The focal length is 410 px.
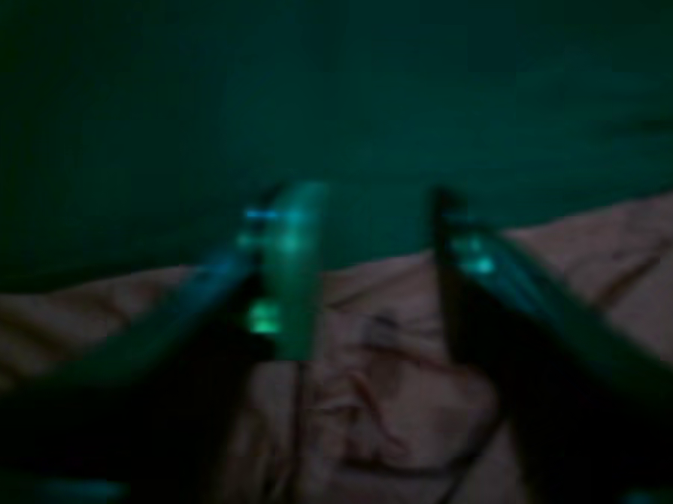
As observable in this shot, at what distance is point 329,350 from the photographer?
24.6 cm

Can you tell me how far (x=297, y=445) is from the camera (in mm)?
243

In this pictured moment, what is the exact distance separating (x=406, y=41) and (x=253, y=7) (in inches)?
4.36

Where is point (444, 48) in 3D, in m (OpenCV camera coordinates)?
(0.070, -0.132, 0.260)

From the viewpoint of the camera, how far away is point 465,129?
0.819ft

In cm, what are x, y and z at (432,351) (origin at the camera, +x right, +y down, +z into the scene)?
(5.5, 5.7, 23.2)

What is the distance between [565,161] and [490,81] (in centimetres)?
6.9

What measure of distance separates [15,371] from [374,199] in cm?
26.0

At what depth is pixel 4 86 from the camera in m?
0.32

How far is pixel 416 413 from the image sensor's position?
230 millimetres

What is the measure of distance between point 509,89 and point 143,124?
245 mm

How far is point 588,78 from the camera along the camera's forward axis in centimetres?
23.9

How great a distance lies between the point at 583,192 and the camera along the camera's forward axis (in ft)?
0.76

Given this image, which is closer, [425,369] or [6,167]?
[425,369]

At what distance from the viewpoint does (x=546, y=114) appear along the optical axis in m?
0.24

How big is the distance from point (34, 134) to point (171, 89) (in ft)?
0.35

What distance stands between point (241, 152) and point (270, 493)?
0.21m

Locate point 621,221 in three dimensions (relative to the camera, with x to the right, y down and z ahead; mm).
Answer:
(164, -17, 222)

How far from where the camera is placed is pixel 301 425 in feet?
0.80
